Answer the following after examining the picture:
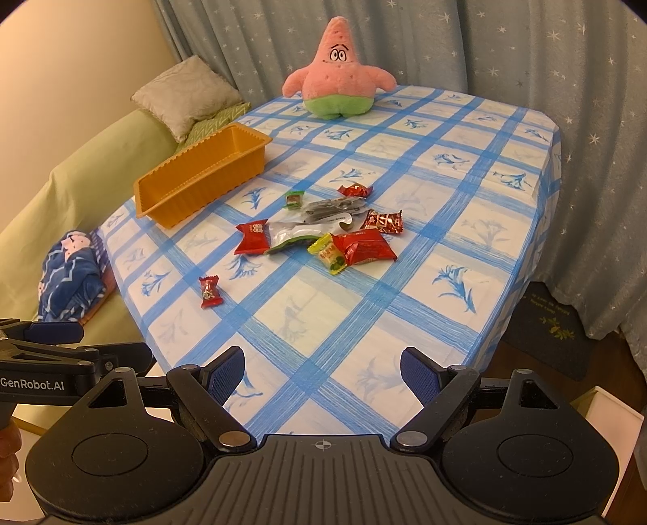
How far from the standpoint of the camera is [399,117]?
58.2cm

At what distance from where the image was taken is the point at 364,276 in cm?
33.4

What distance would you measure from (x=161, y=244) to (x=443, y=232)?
454 millimetres

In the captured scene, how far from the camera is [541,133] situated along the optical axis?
0.452 metres

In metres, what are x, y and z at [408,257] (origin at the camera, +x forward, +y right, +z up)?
(0.337, 0.098, 0.026)

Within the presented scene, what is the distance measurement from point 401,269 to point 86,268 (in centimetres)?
109.7

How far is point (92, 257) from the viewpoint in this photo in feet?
3.045

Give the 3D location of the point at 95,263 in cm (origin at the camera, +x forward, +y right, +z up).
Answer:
(91.2, -86.5, 6.0)

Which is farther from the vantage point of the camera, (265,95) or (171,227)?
(265,95)

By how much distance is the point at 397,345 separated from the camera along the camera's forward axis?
27.3 cm

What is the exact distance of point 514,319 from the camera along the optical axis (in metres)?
0.989

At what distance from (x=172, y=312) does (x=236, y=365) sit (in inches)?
11.74

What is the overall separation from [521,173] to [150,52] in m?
1.937

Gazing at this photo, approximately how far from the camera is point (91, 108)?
106.5cm

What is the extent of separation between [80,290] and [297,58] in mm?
1204

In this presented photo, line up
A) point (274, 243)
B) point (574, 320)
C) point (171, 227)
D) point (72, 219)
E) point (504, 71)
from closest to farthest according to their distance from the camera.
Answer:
point (274, 243) → point (171, 227) → point (504, 71) → point (574, 320) → point (72, 219)

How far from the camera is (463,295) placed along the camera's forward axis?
0.286 meters

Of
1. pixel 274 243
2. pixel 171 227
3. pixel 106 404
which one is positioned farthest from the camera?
pixel 171 227

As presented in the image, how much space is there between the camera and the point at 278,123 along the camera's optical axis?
2.283 ft

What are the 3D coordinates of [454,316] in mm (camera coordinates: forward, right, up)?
(275, 128, -35)

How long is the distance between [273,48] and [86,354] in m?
1.277

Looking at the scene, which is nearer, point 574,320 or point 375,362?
point 375,362

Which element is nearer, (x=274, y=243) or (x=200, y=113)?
(x=274, y=243)
